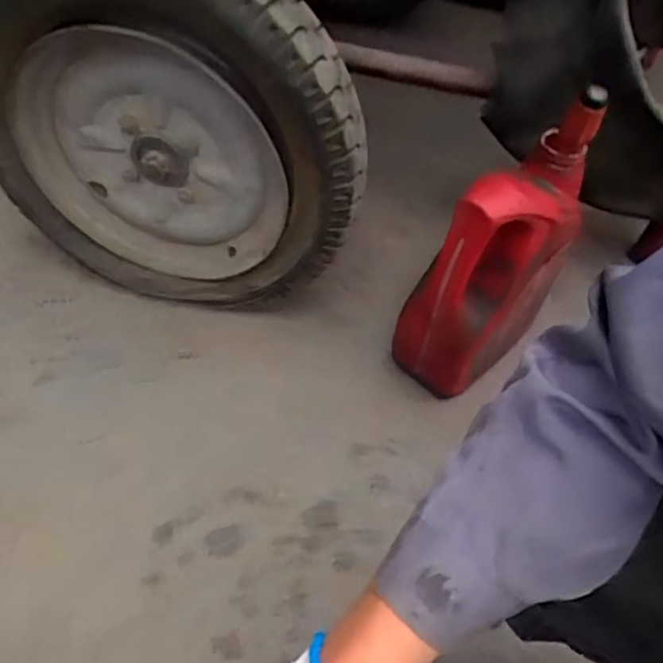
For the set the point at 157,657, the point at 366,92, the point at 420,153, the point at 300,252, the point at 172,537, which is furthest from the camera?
the point at 420,153

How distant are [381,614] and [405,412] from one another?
47.3 centimetres

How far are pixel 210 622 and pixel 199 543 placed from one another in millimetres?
81

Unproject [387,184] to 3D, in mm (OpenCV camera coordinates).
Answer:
(104, -272, 1164)

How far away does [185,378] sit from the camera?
79.1 cm

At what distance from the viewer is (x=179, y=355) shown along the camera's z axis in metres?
0.810

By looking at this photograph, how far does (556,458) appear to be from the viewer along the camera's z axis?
330 millimetres

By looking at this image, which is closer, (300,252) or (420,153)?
(300,252)

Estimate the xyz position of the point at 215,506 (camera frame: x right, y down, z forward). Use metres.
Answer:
(-0.128, 0.193, 0.694)

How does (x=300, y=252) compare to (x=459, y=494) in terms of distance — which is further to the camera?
(x=300, y=252)

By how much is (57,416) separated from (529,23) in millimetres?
719

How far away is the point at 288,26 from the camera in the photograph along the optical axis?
0.575 m

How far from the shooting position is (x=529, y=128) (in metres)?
0.828

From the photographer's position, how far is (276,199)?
73.9cm

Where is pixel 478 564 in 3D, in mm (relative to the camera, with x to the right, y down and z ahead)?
(75, 119, 321)

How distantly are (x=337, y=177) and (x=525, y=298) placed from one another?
259 mm

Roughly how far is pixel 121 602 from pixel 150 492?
118 mm

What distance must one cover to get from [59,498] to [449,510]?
0.508 meters

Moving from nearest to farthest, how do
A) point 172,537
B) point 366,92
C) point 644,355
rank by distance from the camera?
point 644,355 → point 172,537 → point 366,92

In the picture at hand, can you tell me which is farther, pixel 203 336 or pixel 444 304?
pixel 203 336

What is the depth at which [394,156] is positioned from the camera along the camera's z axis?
1121 millimetres

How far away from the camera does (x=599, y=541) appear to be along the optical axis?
0.337 m

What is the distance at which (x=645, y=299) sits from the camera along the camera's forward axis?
0.321 meters
